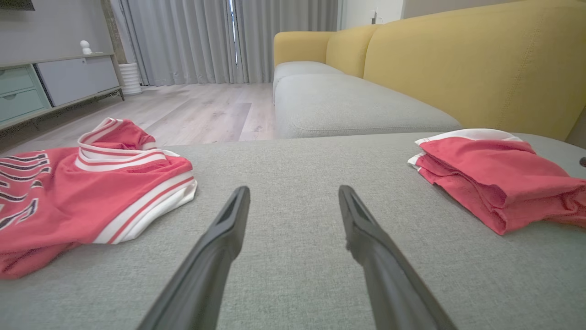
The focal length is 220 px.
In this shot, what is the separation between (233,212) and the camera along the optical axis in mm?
85

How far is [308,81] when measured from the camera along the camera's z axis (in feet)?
3.801

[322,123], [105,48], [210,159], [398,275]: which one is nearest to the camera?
[398,275]

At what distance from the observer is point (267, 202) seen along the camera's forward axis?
10.06 inches

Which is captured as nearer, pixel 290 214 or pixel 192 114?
pixel 290 214

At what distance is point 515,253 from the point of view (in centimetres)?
19.4

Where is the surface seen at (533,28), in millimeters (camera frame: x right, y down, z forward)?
(616, -376, 527)

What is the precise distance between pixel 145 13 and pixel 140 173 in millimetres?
4044

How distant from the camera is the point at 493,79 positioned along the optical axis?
62.3 centimetres

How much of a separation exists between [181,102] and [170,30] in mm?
1614

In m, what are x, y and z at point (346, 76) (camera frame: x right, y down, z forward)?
(0.333, -0.620, 1.398)

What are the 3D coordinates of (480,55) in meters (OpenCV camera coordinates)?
(0.576, -0.367, 0.660)

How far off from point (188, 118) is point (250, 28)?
2.127m

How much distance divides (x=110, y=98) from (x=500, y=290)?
11.881ft

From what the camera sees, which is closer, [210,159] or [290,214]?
[290,214]

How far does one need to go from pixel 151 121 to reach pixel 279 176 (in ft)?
6.498

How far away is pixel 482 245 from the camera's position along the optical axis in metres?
0.202

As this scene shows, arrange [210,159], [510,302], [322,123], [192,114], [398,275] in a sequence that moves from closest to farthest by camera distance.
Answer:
1. [398,275]
2. [510,302]
3. [210,159]
4. [322,123]
5. [192,114]

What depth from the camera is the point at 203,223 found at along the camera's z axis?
0.748 feet

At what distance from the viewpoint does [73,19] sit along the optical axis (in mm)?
2177

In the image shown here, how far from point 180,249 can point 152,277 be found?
0.030 metres

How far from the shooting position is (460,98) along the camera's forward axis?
29.16 inches

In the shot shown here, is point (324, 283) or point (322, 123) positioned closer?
point (324, 283)
